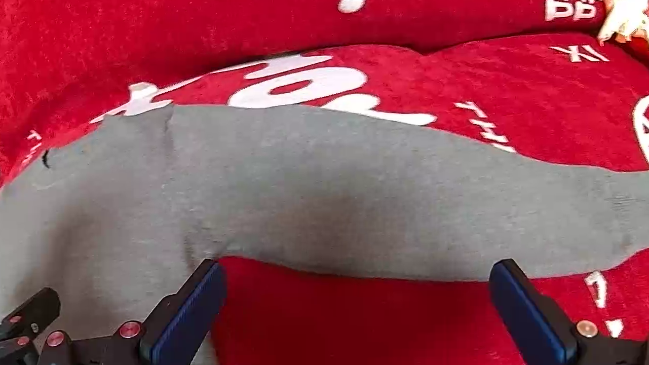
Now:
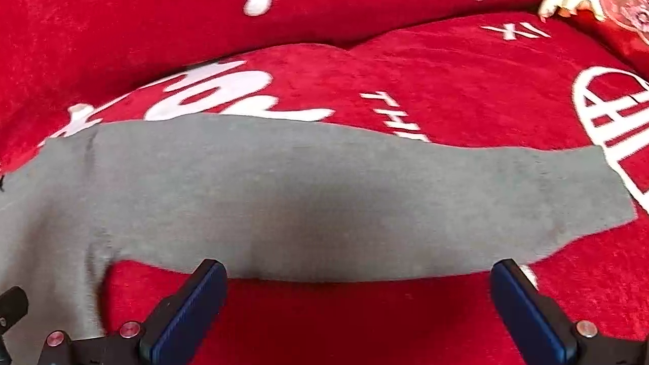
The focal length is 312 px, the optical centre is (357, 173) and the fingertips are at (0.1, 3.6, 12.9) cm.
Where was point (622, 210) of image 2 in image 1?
out of view
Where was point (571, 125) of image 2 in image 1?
[633, 149]
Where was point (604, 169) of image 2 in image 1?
out of view
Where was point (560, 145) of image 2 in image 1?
[626, 167]
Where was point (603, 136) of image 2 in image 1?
out of view
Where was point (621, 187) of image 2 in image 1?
out of view
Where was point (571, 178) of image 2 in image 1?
[637, 198]
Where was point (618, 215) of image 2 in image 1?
out of view
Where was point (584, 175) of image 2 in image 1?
[646, 196]
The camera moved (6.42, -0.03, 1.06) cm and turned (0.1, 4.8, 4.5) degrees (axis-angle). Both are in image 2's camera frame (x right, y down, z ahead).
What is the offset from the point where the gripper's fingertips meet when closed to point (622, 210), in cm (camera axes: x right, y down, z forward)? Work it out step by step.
Same point in image 1: out of view, so can't triangulate
Depth by eye ≈ 18.2 cm
Right of the camera ≈ 21.3 cm
Down from the camera ≈ 2.9 cm
Offset = (right, down, depth) - fingertips = (21.3, 2.9, 18.2) - (0.1, 3.6, 12.9) = (21.2, -0.7, 5.3) cm
Would closing now pinch that exact spot? no
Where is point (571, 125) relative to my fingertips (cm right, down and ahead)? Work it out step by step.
Same point in image 1: (633, 149)
Lens distortion: too large to triangulate
Depth by eye ≈ 24.4 cm
Right of the camera ≈ 20.4 cm
Down from the camera ≈ -4.6 cm
Offset = (right, down, depth) - fingertips = (20.4, -4.6, 24.4) - (0.1, 3.6, 12.9) = (20.3, -8.2, 11.5) cm
Would closing now pinch that exact spot? no
